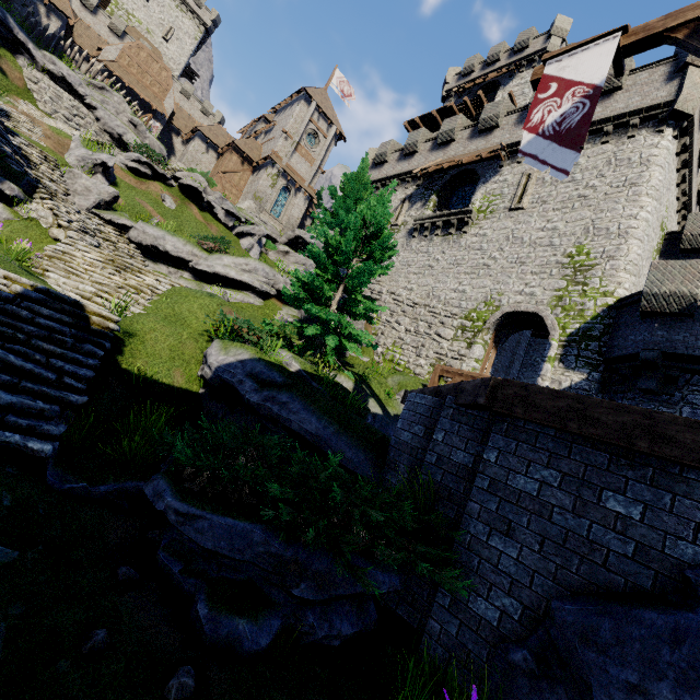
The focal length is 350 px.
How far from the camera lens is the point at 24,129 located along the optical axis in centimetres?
1670

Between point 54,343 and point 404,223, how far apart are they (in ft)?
71.3

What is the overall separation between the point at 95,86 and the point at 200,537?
34.7 meters

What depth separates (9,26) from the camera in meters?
21.3

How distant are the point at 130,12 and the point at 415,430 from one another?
7019 cm

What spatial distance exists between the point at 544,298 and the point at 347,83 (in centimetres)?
4477

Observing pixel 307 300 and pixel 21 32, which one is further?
pixel 21 32

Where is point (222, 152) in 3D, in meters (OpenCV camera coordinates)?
(-14.29, -22.14, 39.25)

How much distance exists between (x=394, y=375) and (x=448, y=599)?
11518 mm

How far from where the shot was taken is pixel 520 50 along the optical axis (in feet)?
101

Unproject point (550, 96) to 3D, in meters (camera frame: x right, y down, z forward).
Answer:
(3.42, -4.32, 5.96)

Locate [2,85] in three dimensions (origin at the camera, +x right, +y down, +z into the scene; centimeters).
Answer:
(-2074, -1578, 2091)

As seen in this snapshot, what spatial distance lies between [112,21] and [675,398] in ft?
211

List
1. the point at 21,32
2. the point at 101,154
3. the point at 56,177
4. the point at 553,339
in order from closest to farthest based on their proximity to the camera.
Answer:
the point at 553,339
the point at 56,177
the point at 101,154
the point at 21,32

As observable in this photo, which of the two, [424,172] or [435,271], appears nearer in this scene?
[435,271]

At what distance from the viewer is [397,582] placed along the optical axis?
468cm

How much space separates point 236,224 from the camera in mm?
29938

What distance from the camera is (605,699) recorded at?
2.87 m

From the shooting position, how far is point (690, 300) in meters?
11.0

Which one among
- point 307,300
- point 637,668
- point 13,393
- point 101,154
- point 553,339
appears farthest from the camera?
point 101,154

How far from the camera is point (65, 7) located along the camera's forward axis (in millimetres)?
29297

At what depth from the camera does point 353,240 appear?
42.3 ft
